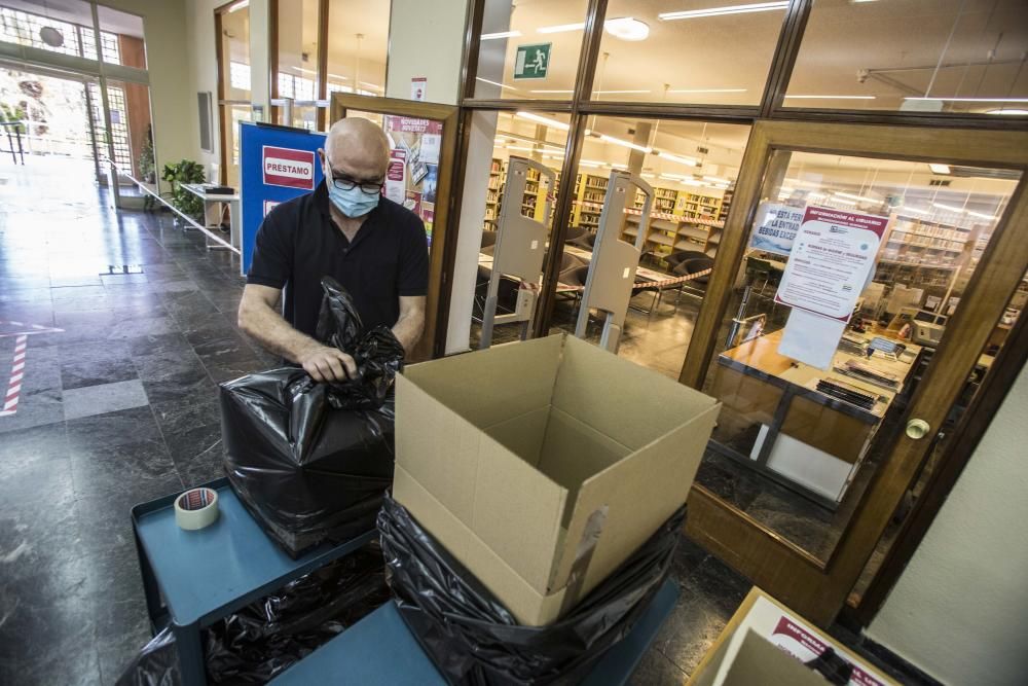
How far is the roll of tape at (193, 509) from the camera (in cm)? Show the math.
Endpoints: (173, 509), (218, 509)
Physical span ≈ 10.3 cm
Apparent span = 218 - 173 = 45 px
Focal length ≈ 450 px
Distance = focal length * physical span / apparent span = 450 * 10.3 / 45 = 103.0 cm
